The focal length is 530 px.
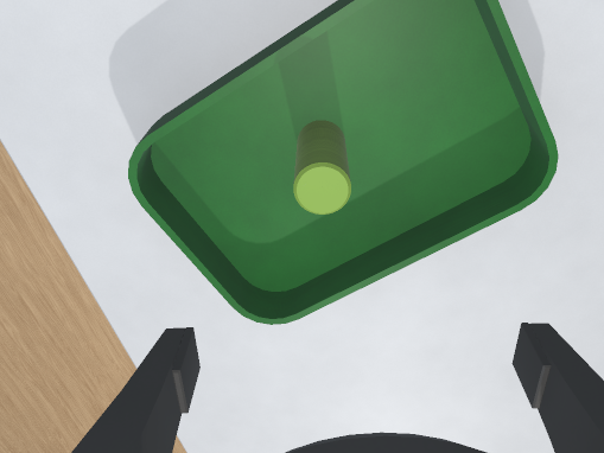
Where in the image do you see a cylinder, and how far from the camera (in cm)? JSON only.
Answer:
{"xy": [322, 168], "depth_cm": 22.5}

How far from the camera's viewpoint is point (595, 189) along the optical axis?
0.958 ft

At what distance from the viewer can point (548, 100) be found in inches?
10.54

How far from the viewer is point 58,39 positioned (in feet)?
0.85

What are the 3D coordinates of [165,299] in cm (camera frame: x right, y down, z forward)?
(-8.5, 4.6, 33.7)

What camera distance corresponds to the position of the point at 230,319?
1.130 ft

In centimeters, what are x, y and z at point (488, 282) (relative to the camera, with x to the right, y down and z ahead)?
(11.6, 3.5, 32.6)

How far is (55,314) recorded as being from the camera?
5.135ft

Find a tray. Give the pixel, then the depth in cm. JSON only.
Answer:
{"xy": [401, 123], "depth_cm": 27.3}

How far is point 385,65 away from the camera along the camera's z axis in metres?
0.26

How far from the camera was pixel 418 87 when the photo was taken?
26.3 centimetres

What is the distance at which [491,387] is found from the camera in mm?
371
